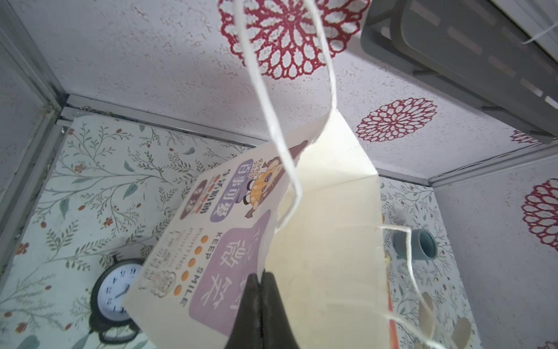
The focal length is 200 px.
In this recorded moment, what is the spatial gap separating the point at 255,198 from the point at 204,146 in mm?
337

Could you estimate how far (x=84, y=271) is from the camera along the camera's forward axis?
311 millimetres

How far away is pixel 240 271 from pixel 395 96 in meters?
0.47

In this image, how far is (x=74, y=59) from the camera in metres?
0.34

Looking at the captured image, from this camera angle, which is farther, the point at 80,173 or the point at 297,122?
the point at 297,122

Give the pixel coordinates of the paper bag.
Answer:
(326, 241)

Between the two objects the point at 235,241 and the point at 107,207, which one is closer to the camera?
the point at 235,241

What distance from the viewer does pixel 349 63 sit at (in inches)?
13.56

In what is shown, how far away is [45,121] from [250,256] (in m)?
0.49

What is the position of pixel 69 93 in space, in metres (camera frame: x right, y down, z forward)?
(-0.401, -0.154, 0.404)

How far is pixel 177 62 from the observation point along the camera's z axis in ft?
1.13

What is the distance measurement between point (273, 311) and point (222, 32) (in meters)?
0.34

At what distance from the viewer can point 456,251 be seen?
0.71 metres

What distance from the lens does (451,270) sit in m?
0.64

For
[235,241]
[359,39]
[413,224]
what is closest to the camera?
[235,241]

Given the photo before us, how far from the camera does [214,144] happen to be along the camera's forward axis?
1.535 feet

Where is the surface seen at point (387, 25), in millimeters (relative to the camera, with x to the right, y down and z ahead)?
(117, -129, 183)

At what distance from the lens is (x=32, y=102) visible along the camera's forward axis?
356 millimetres
